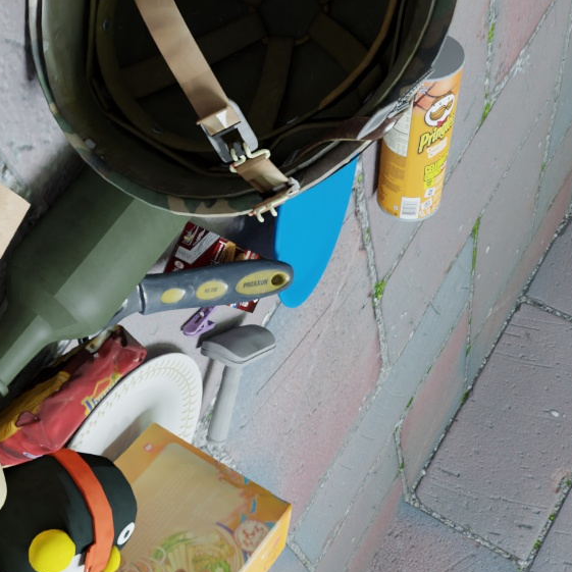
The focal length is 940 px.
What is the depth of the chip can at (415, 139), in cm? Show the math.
Opposite edges: (446, 36), (414, 221)
Real size across the view ≈ 20.5 cm
Size in pixels = √((446 − 414)² + (221 − 36)²) = 188 px
Depth = focal length × real size ÷ size in pixels = 940 × 20.5 ÷ 188 = 102.5 cm
